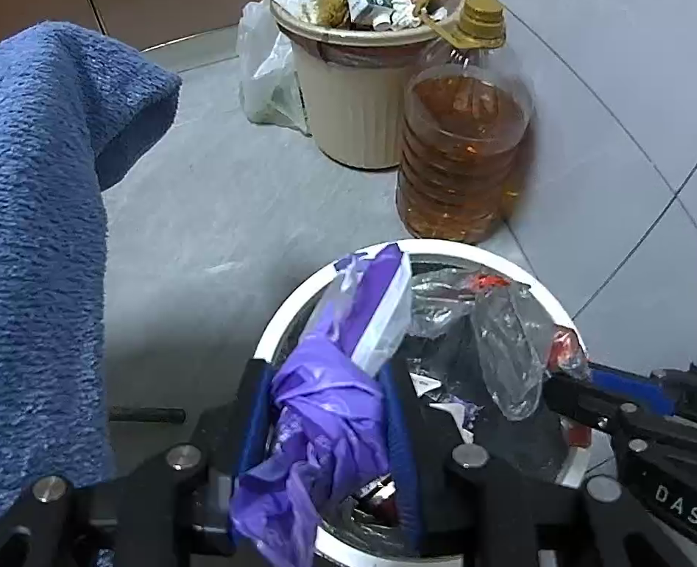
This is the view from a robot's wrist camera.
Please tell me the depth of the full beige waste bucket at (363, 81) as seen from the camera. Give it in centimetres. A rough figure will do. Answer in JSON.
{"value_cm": 54}
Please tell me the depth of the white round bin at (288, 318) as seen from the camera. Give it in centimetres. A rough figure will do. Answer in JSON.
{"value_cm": 32}
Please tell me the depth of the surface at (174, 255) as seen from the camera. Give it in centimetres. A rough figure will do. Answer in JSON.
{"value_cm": 67}
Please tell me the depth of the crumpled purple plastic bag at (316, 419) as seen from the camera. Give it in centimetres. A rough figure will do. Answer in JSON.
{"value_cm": 10}
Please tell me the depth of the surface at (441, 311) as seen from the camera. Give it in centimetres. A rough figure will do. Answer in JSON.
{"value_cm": 23}
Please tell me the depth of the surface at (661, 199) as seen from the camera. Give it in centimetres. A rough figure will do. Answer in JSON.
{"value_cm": 34}
